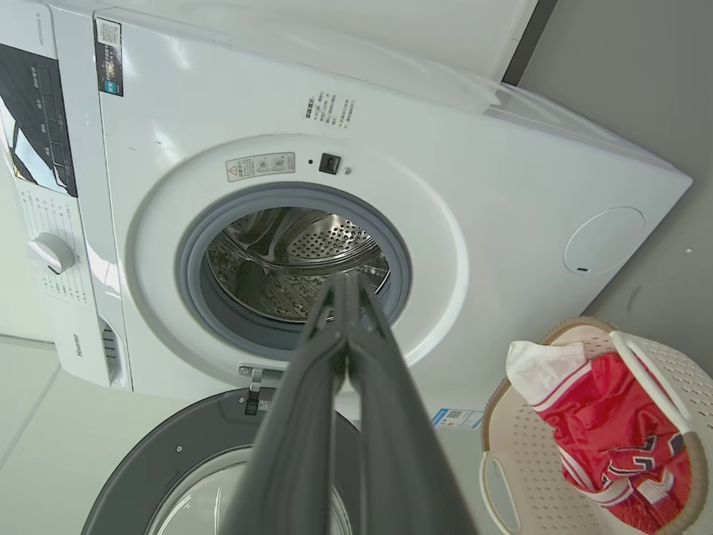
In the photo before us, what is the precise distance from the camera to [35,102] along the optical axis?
1.168 feet

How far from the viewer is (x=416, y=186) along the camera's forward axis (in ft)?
1.503

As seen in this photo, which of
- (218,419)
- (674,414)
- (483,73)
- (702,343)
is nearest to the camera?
(674,414)

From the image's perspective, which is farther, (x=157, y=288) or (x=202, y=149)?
(x=157, y=288)

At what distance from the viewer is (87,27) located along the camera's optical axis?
317 millimetres

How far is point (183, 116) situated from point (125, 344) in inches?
15.70

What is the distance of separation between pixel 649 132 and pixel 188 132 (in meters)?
0.672

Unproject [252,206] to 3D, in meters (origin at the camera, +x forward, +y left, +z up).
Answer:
(0.460, 0.133, 0.077)

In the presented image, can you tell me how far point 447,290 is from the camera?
0.569 metres

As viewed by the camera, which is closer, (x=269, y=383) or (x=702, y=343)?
(x=702, y=343)

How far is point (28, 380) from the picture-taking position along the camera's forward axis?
117.2 cm

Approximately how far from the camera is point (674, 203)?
1.626 feet

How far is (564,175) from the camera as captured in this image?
0.451 meters

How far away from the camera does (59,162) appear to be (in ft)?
1.299

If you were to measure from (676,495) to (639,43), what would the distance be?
686 millimetres

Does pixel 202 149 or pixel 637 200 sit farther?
pixel 637 200

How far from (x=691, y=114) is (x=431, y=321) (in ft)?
1.564

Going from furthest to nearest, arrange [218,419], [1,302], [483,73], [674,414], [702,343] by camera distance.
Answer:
1. [1,302]
2. [483,73]
3. [218,419]
4. [702,343]
5. [674,414]

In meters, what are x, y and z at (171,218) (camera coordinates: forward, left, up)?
(0.460, 0.237, 0.063)

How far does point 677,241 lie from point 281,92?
559 mm

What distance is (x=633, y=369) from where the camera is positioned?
1.202 feet

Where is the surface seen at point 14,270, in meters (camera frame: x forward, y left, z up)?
(1.175, 1.163, -0.012)

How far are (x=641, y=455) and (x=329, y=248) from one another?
2.327 feet
